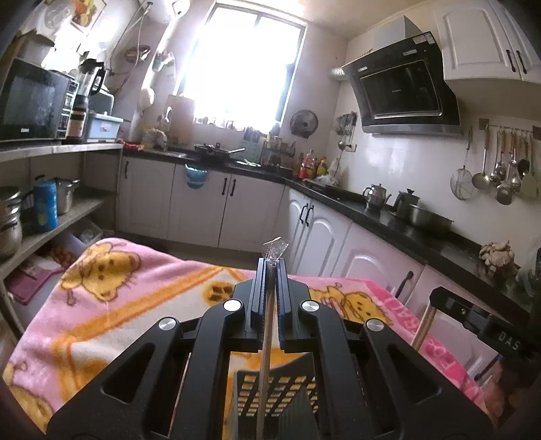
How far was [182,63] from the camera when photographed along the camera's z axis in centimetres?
151.6

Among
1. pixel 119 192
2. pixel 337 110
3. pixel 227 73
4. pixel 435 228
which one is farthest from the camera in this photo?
pixel 337 110

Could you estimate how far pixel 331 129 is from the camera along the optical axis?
2.05 metres

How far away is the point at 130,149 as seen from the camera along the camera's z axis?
1176 mm

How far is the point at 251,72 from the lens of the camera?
181.2 centimetres

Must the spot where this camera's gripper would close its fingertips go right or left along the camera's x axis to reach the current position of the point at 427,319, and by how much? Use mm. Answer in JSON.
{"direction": "right", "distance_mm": 146}

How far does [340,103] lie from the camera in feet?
6.31

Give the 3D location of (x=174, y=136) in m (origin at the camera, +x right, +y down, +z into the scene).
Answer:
(-0.875, -0.729, 1.674)

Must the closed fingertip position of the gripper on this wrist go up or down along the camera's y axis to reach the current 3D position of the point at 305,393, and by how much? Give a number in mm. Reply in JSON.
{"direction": "down", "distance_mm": 121}

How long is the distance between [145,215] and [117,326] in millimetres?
1342

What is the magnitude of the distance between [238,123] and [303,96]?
744 mm

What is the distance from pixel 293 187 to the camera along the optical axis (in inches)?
55.86

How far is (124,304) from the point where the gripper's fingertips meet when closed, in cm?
30.2

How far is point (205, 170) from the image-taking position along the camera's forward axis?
133.1 cm

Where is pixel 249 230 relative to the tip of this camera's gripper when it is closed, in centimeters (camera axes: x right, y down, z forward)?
(-15.9, 7.6, 147.3)

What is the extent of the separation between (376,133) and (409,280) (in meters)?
1.32

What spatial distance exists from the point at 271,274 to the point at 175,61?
2.25 metres

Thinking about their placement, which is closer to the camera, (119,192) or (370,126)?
(119,192)

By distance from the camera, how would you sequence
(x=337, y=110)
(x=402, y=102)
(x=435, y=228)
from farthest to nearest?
(x=337, y=110), (x=402, y=102), (x=435, y=228)

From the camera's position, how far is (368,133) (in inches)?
59.49

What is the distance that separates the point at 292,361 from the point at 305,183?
134.1 cm

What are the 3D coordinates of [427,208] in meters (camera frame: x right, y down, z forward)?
(0.891, -0.041, 0.938)

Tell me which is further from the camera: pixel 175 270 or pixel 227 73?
pixel 227 73

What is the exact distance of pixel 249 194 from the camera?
59.70 inches

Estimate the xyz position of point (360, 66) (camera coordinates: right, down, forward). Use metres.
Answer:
(0.643, -1.066, 1.101)

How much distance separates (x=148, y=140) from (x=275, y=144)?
1194mm
